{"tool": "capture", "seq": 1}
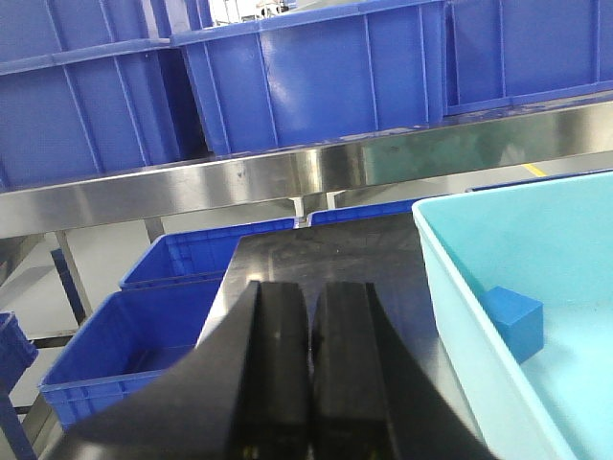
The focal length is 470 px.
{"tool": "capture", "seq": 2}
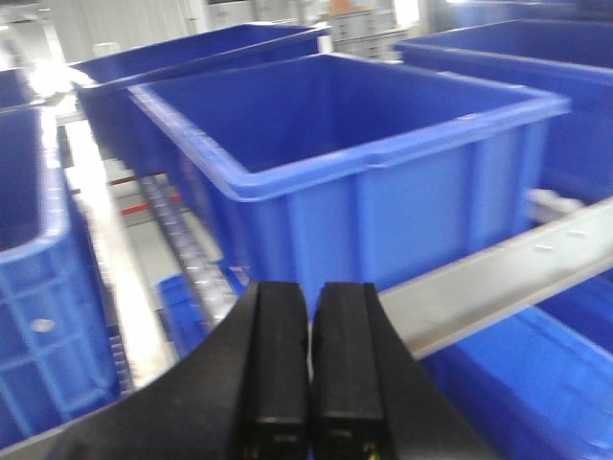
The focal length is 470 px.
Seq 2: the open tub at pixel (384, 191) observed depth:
41.8 cm
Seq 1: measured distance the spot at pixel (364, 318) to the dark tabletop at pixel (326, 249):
44.1 cm
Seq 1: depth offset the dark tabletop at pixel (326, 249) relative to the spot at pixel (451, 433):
46.9 cm
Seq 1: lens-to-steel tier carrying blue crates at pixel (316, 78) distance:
60.4 cm
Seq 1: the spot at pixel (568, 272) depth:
35.1 cm
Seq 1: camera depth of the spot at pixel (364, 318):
9.8 cm
